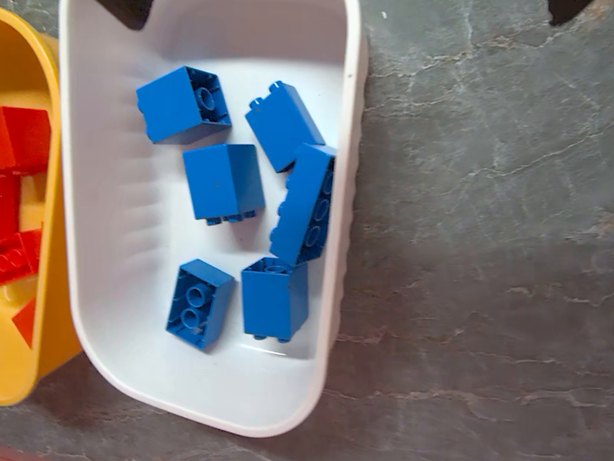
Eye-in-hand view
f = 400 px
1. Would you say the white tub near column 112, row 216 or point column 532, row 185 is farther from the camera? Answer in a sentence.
The white tub near column 112, row 216 is the more distant one.
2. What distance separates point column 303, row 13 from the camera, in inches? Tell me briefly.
Depth: 9.4 in.
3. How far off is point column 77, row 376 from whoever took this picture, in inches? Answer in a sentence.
Point column 77, row 376 sits about 14.6 in away.
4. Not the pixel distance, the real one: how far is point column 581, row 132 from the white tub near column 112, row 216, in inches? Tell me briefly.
Looks like 10.9 in.
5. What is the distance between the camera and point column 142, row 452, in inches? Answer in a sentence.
That's 14.1 in.
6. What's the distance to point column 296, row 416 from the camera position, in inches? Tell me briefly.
Looks like 8.4 in.
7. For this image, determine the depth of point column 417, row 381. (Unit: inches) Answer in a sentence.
I'd estimate 10.0 in.
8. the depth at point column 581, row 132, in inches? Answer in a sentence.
It's about 7.7 in away.
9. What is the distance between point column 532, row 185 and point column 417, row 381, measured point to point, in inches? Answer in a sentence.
That's roughly 5.3 in.
